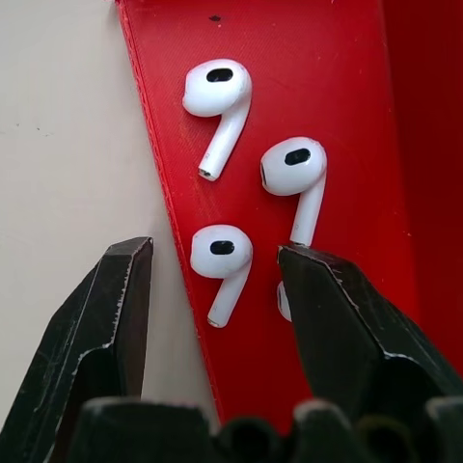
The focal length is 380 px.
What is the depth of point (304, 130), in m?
0.110
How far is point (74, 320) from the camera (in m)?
0.067
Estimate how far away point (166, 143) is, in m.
0.110
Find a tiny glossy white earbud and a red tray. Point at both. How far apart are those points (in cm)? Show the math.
Tiny glossy white earbud: at (293, 168), depth ≈ 10.1 cm
Red tray: at (374, 79), depth ≈ 11.1 cm
Gap in the image plane ≈ 3.8 cm
Depth gap = 11.1 − 10.1 = 1.0 cm
Distance = √(gap in the image plane² + depth gap²) = √(3.8² + 1.0²) = 3.9 cm
